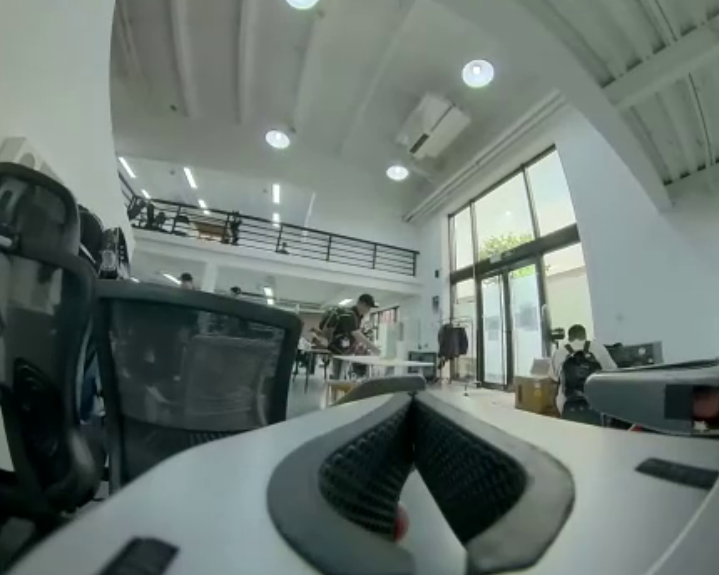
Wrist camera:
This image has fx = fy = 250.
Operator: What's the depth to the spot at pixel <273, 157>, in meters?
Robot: The camera is 4.812m from the spot at pixel <273, 157>.
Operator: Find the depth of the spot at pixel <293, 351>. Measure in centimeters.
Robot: About 59.2cm from the camera.
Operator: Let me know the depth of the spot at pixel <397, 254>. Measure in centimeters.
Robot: Roughly 603.7cm.
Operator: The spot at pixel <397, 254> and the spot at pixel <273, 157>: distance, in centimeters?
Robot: Approximately 352.2cm.
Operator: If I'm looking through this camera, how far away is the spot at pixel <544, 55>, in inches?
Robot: 34.4in.
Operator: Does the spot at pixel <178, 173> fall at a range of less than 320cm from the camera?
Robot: no
